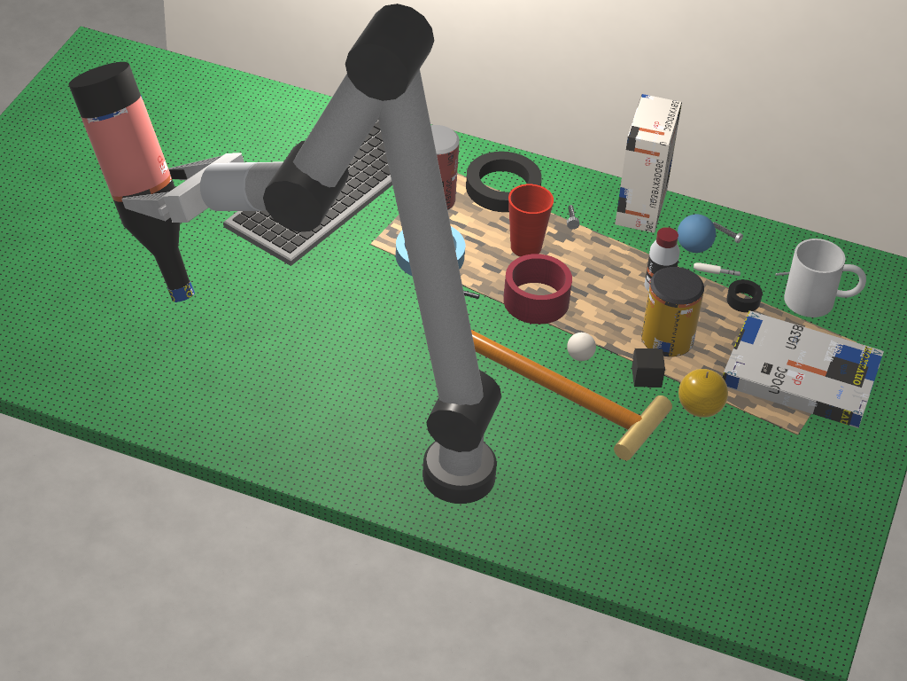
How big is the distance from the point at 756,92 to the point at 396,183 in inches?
44.89

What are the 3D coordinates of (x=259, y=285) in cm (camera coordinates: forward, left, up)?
(275.2, 27.6, 7.8)

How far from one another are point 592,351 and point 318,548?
82.4 centimetres

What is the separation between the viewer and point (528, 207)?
2.815 m

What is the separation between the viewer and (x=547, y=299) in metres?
2.691

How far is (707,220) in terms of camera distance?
2819mm

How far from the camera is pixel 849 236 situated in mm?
3266

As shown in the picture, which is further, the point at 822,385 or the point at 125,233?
the point at 125,233

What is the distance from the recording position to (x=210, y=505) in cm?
333.4

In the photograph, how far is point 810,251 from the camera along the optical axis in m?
2.766

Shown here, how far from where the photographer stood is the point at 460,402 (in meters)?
2.378

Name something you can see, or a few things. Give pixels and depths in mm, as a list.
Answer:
- cube [648,367]: 2620 mm
- plug [714,269]: 2811 mm

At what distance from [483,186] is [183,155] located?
0.463 meters

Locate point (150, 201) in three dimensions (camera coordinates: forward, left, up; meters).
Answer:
(2.273, 0.357, 0.163)

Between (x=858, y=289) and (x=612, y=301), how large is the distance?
13.83 inches

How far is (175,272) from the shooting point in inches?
94.28

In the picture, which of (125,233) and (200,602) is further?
(200,602)

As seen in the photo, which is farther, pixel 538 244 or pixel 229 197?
pixel 538 244
